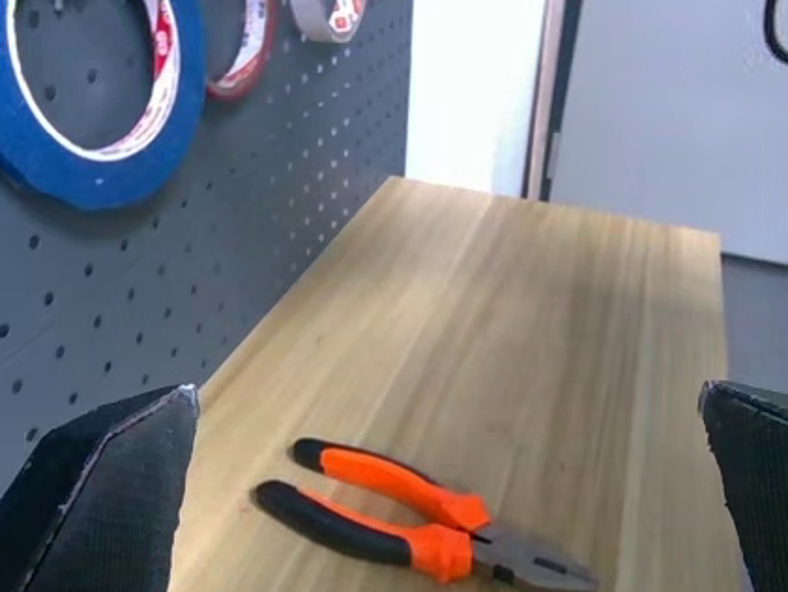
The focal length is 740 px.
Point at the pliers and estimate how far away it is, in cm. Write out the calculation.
Location: (455, 547)
Edge pixels: (415, 568), (446, 489)
Size in pixels = sqrt((446 - 415)^2 + (568 - 489)^2) = 85 px
True size: about 3.9 cm
Distance from the camera = focal length * true size / size in pixels = 740 * 3.9 / 85 = 34.0 cm
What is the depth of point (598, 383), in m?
0.438
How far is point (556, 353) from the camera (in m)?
0.460
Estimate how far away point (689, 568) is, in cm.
33.1
